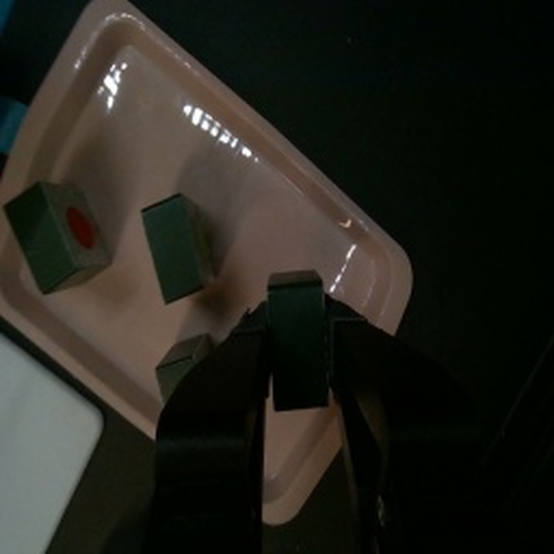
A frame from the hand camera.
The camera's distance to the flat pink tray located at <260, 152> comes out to 0.19 metres.
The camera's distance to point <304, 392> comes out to 0.11 metres.
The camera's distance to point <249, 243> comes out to 0.20 metres.
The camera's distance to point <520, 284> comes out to 0.20 metres.
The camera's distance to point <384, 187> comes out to 0.20 metres.
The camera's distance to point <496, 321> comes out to 0.20 metres.
